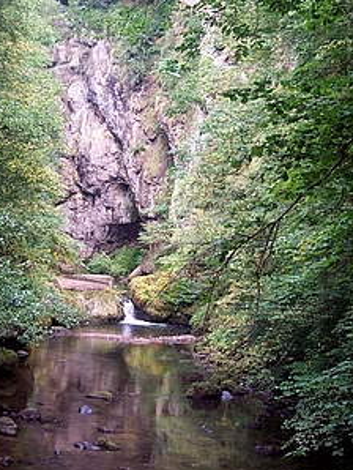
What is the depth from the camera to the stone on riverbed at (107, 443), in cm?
710.0
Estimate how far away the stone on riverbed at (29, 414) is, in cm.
794.9
